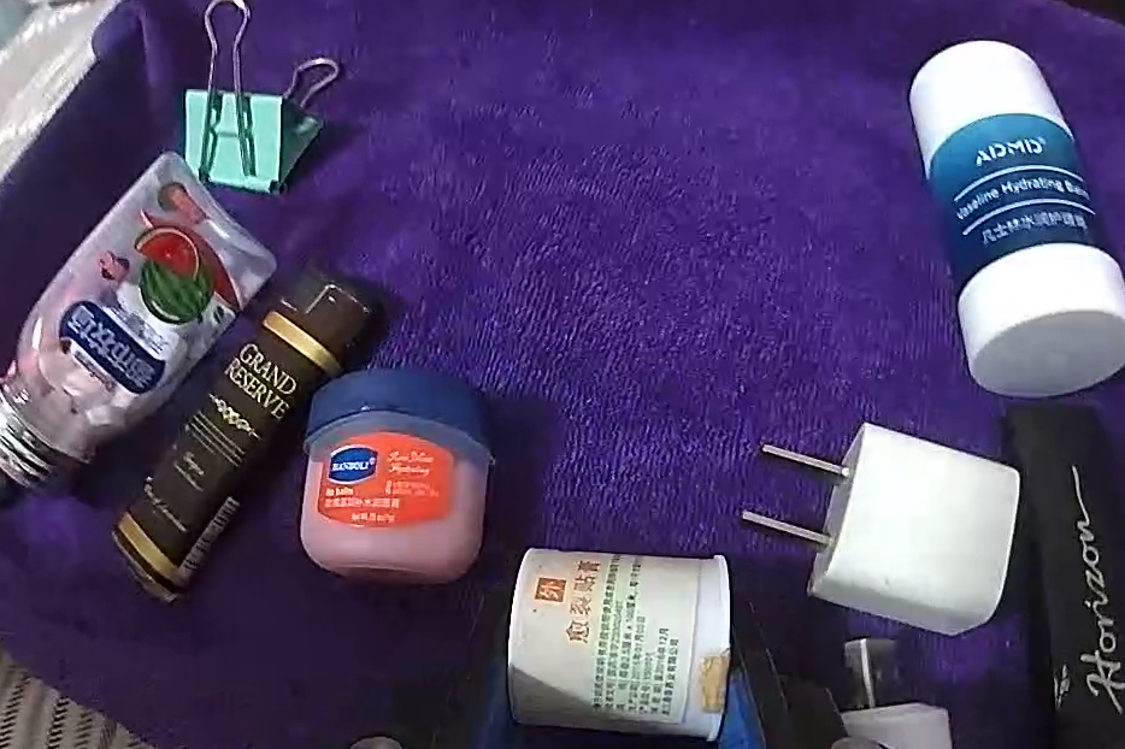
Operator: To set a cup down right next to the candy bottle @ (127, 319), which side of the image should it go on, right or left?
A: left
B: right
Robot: A: left
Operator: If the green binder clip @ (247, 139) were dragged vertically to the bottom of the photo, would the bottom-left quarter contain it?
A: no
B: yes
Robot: B: yes
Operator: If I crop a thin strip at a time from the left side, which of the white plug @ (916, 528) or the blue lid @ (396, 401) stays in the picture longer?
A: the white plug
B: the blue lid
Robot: A: the white plug
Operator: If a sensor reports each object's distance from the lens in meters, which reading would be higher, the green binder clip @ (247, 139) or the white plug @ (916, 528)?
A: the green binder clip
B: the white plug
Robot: A: the green binder clip
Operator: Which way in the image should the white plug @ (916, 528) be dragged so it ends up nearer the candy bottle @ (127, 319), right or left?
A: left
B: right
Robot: A: left
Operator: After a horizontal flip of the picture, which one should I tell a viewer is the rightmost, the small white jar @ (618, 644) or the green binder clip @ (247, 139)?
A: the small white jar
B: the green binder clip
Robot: B: the green binder clip
